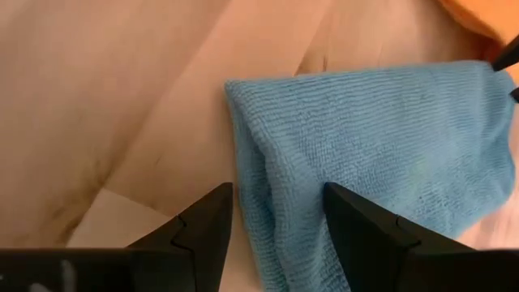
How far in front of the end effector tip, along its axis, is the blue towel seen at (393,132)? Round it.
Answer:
3 centimeters
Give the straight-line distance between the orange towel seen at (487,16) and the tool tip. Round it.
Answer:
19 centimeters
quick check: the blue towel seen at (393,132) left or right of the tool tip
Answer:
right
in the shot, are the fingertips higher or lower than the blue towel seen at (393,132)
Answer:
lower
